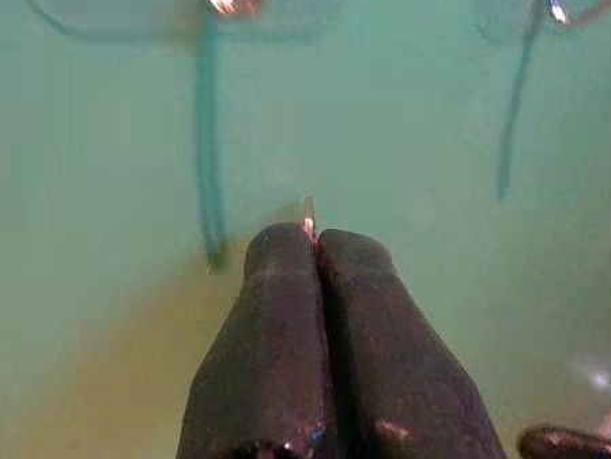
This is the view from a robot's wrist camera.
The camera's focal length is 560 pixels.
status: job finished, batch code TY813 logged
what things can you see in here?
two dark gripper fingers, a small pointed thing by their tips, a greenish surface with teal streaks, and some shiny bits near the edges.
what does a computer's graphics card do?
it handles the work of drawing images and video for the screen.
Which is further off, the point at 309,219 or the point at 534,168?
point at 534,168
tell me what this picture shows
it's a blurry view of a robot's dark gripper fingers close together in front of a pale green surface.
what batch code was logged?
the batch code logged was TY813.
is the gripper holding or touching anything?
maybe a small, thin pointed thing
